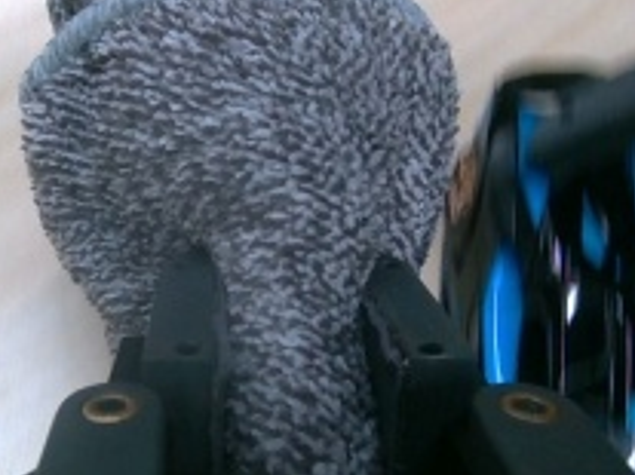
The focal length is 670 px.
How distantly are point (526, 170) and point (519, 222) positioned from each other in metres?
0.01

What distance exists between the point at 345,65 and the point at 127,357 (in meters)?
0.05

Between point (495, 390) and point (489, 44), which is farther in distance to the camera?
point (489, 44)

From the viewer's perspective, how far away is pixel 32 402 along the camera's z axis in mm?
143

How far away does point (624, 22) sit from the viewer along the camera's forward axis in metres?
0.24

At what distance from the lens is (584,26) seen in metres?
0.24

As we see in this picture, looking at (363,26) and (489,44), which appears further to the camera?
(489,44)

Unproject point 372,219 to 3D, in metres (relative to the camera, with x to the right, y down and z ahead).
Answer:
(0.007, -0.002, 0.090)

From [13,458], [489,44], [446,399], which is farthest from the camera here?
[489,44]

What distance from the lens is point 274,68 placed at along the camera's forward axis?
0.09 meters

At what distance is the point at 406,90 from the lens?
0.312ft

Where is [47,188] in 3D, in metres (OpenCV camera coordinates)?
(-0.038, -0.007, 0.091)

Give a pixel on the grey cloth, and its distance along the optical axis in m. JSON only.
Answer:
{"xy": [250, 170], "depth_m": 0.084}

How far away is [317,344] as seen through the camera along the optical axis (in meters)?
0.08

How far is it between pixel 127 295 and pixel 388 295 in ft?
0.12

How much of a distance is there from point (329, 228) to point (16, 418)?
0.10 m

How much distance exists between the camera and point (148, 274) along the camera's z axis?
0.293 ft

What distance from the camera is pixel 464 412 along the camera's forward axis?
73mm
